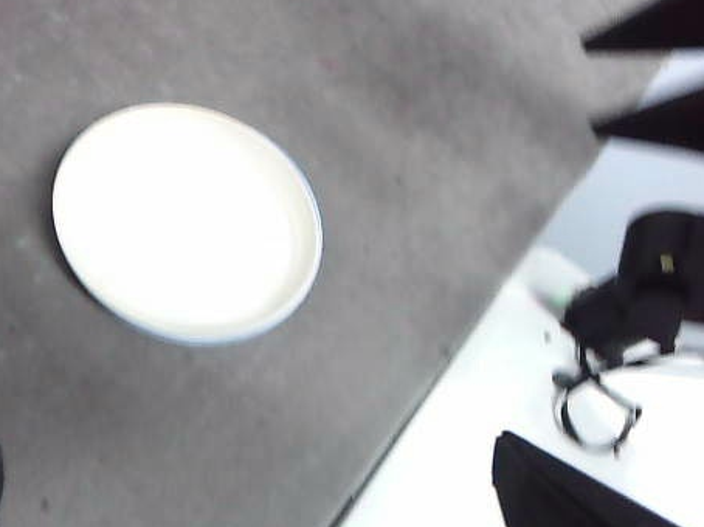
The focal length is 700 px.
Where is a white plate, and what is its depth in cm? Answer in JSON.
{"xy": [188, 223], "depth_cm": 54.8}
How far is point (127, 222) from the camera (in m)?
0.53
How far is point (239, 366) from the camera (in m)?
0.52
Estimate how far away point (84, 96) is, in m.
0.58
